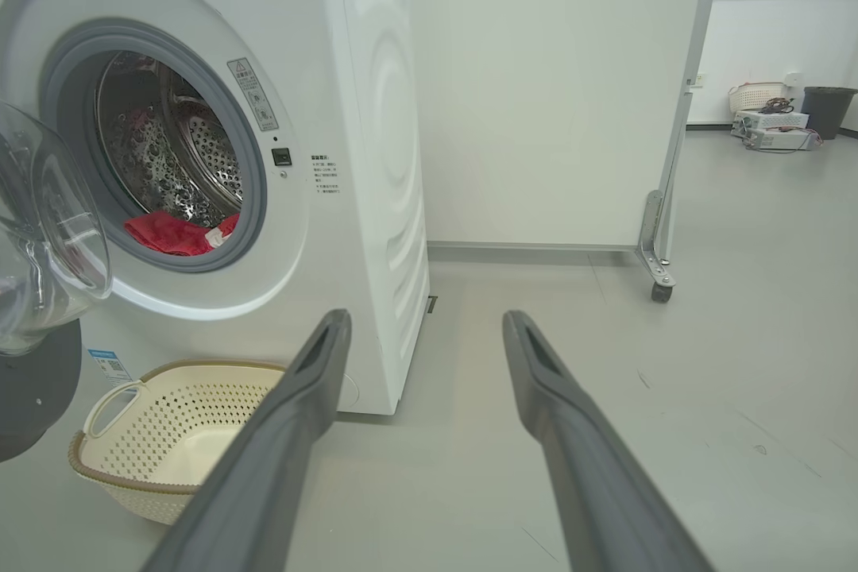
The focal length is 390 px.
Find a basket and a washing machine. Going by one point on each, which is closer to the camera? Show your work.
Basket: at (148, 457), depth ~ 60.8 cm
Washing machine: at (226, 106), depth ~ 44.3 cm
Depths: 44.3 < 60.8
Answer: washing machine
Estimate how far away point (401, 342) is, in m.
0.715
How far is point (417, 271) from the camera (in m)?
0.854
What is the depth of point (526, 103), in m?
0.885
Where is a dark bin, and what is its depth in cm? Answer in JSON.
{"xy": [827, 100], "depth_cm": 187.9}
